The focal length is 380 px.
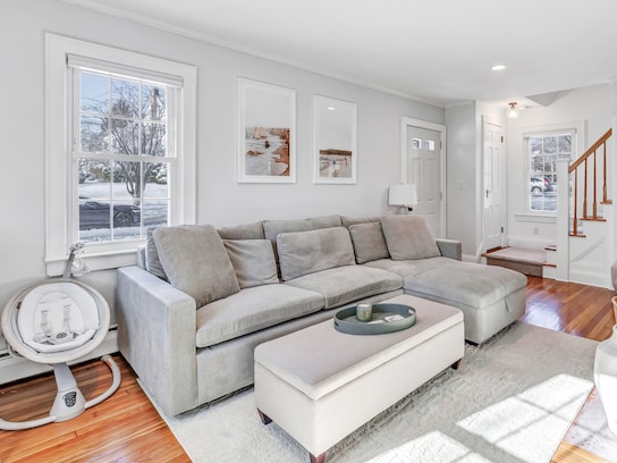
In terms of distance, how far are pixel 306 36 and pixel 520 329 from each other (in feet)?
10.00

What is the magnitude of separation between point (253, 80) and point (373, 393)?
285 centimetres

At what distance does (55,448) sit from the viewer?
187cm

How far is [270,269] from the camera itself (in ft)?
9.79

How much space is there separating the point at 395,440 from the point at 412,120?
4.30 metres

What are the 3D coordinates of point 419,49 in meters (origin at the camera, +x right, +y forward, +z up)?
(1.02, 3.44, 1.67)

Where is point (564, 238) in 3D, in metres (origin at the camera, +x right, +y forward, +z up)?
(3.31, 4.78, -0.09)

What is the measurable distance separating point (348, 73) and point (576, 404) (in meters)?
3.55

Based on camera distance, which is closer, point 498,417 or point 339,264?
point 498,417

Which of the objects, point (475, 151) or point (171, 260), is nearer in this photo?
point (171, 260)

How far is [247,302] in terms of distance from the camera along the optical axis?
7.94 ft

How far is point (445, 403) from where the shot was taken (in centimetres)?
210

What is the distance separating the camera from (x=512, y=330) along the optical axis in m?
3.13

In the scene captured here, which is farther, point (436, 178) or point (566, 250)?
point (436, 178)

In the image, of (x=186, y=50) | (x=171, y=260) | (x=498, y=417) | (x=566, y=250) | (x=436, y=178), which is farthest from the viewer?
(x=436, y=178)

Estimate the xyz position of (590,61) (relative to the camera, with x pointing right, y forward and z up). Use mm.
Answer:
(2816, 3665, 1694)

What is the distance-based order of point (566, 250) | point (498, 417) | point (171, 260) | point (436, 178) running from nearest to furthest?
point (498, 417) → point (171, 260) → point (566, 250) → point (436, 178)

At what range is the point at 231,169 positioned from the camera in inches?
134

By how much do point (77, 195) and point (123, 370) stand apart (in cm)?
124

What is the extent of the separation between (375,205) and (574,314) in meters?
2.39

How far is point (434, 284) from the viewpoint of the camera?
119 inches

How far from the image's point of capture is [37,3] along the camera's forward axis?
2.49m

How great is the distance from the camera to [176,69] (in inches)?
120
